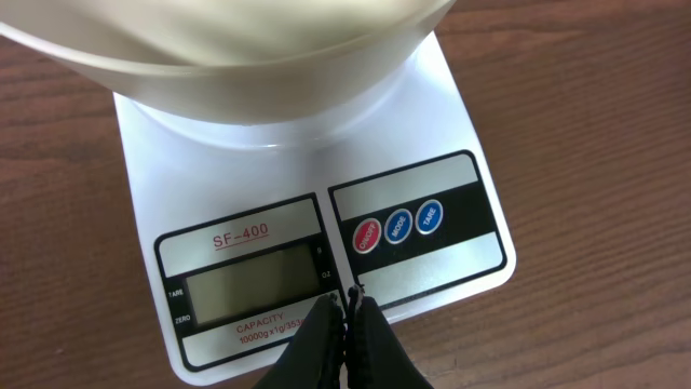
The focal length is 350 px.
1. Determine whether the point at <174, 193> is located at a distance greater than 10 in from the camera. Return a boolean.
False
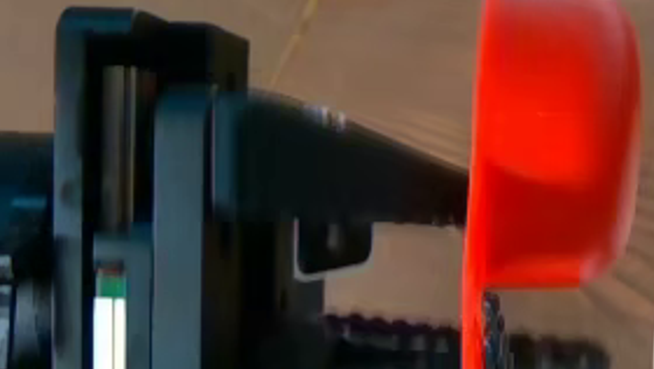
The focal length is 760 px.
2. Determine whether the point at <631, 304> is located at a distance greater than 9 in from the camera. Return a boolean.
True
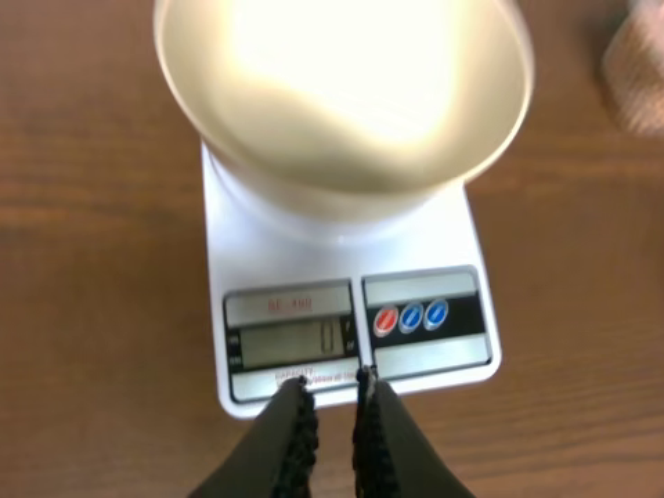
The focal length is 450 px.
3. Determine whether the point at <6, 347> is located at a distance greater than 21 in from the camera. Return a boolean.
False
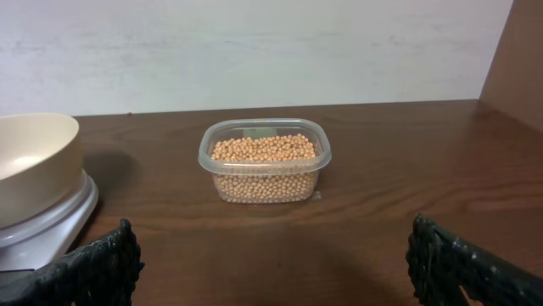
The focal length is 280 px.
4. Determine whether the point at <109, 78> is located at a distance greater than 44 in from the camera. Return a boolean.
False
